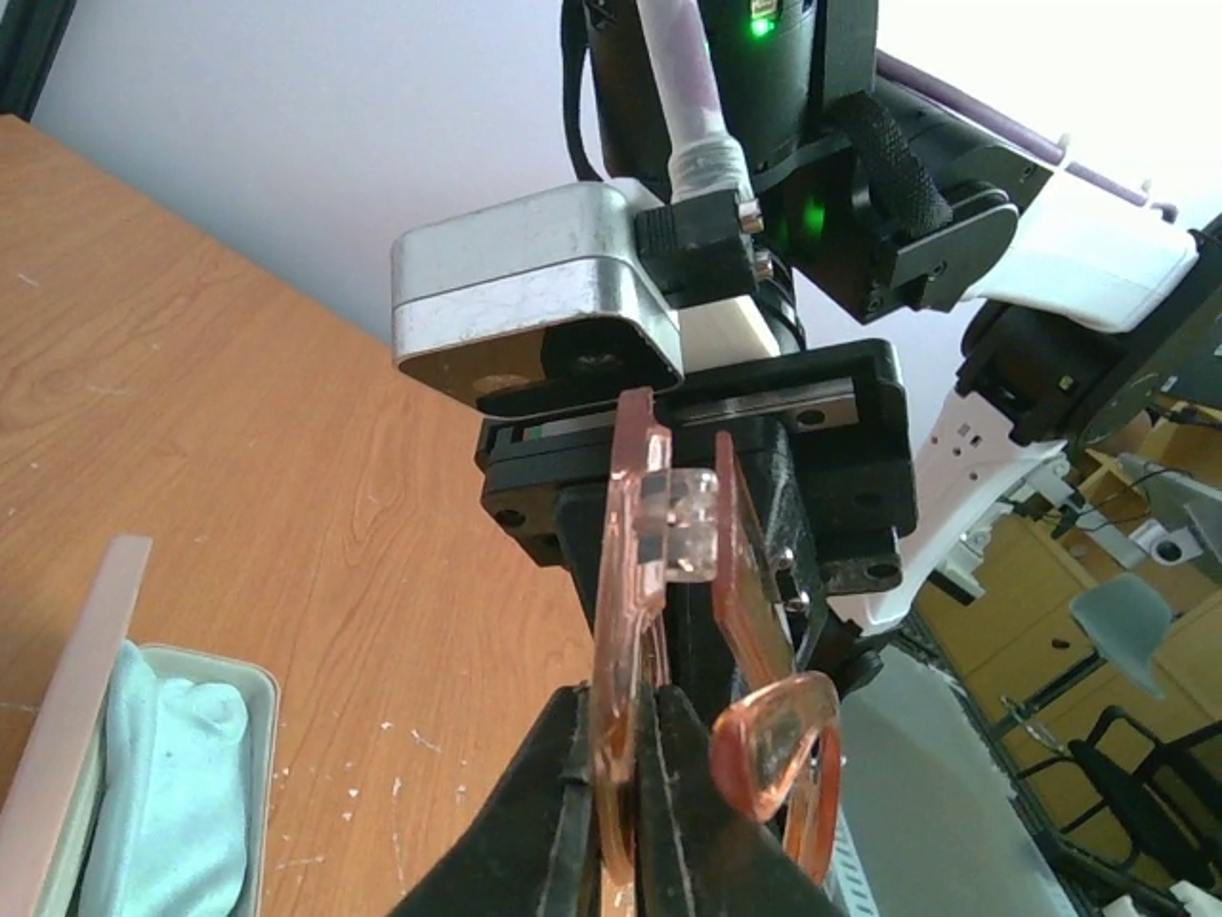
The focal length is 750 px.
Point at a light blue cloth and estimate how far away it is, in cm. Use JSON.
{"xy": [167, 854], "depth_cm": 27.2}
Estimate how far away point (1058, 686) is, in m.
3.07
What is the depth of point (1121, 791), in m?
2.79
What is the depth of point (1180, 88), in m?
0.70
